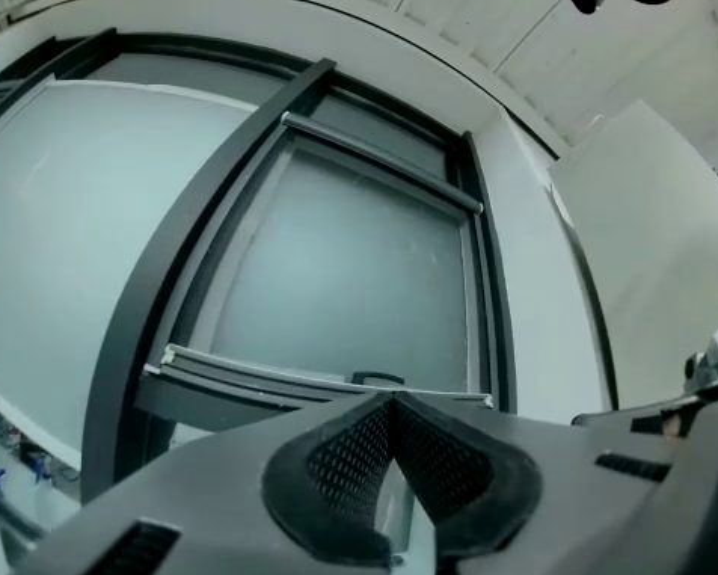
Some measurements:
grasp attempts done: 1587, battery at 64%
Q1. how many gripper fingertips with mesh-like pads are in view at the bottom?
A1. There are two mesh-padded fingertips in view.

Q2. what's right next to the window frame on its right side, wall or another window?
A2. A white wall is right next to the window frame on its right side.

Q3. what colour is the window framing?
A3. The window framing is dark grey, close to black.

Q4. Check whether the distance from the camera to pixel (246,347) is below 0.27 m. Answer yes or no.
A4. No.

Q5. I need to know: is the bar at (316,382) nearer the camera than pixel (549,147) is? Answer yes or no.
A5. Yes.

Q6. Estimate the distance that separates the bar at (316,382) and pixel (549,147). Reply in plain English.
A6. I get 1.979 m.

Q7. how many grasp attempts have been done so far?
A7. 1587 grasp attempts

